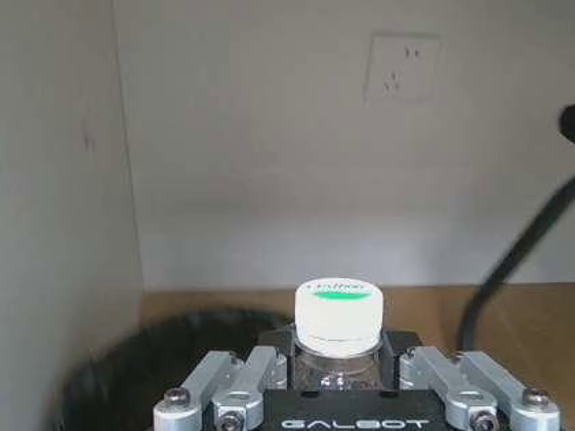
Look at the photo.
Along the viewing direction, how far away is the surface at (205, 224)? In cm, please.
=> 75.1 cm
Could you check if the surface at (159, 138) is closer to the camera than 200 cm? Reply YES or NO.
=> YES
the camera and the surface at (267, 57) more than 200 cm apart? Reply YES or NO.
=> NO
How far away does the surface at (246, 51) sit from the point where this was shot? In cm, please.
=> 62.3 cm
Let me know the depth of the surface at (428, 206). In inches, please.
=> 30.3 in
